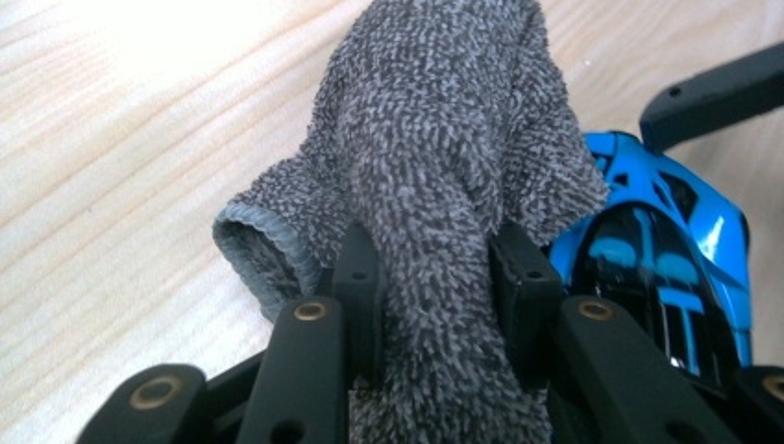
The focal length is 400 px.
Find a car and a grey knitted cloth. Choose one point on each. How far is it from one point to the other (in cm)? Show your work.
Car: pixel (666, 241), depth ≈ 11.2 cm
Grey knitted cloth: pixel (435, 139), depth ≈ 7.8 cm
Difference in the image plane ≈ 7.3 cm
Depth difference = 11.2 − 7.8 = 3.4 cm
Distance = √(difference in the image plane² + depth difference²) = √(7.3² + 3.4²) = 8.1 cm
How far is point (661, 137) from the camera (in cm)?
12.6
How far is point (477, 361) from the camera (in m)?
0.069
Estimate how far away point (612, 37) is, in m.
0.179
